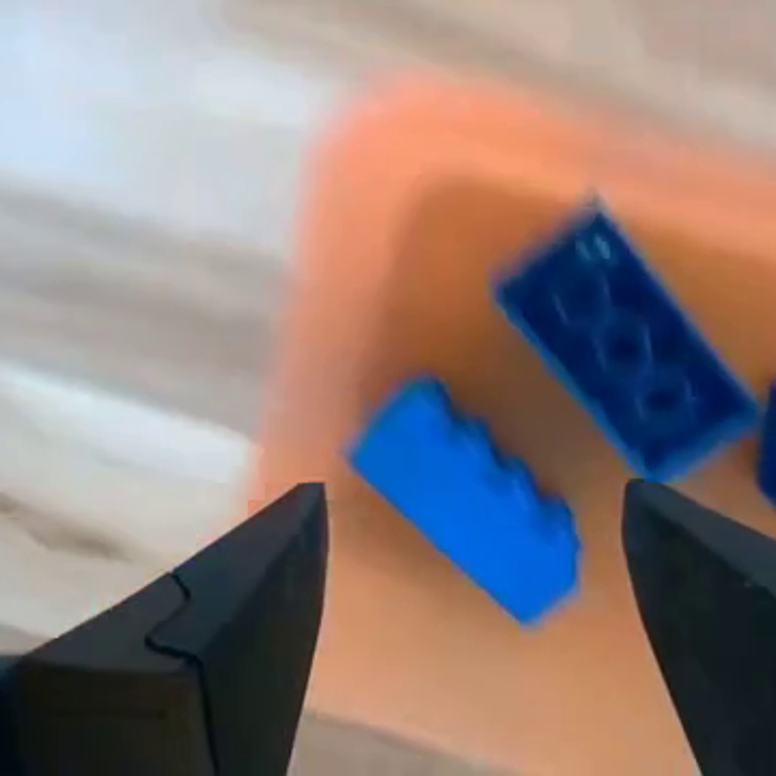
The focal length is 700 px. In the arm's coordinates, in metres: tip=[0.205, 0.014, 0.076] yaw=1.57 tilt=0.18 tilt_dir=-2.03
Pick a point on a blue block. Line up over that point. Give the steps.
Blue block: pixel (425, 453)
Going straight down, the gripper lands at: (509, 365)
Gap right in the image ≈ -0.018 m
Gap up in the image ≈ -0.014 m
Image right, in the arm's axes = (cos(yaw), sin(yaw)) = (cos(1.57), sin(1.57)) = (0.001, 1.000)
Image up, in the arm's axes = (-sin(yaw), cos(yaw)) = (-1.000, 0.001)
Move = gap right × image right + gap up × image up = -0.018 × (0.001, 1.000) + (-0.014) × (-1.000, 0.001) = (0.014, -0.018) m
Goal = tip + move = (0.205, 0.014) + (0.014, -0.018) = (0.219, -0.004) m
Distance to move = √(0.014² + (-0.018)²) = 0.023 m
Lined up before moving (within 0.02 m)? 0.023 ≥ 0.02, so no
